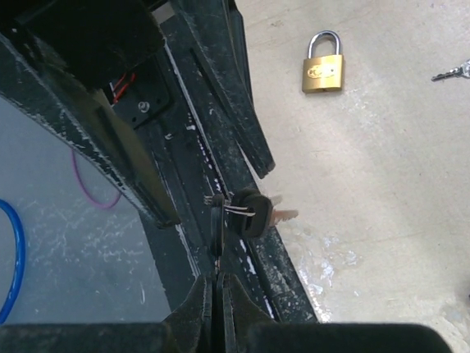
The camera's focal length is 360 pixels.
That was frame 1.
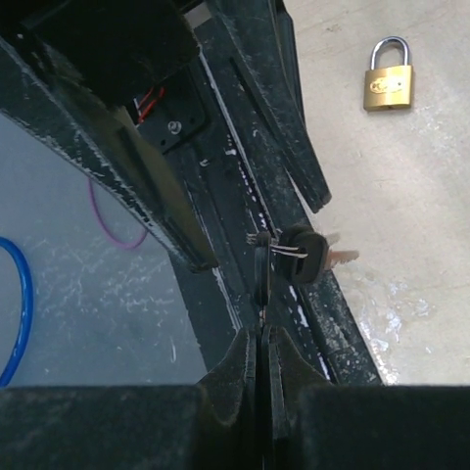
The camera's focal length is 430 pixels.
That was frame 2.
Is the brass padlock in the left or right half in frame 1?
right

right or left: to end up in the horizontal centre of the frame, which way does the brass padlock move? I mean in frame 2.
left

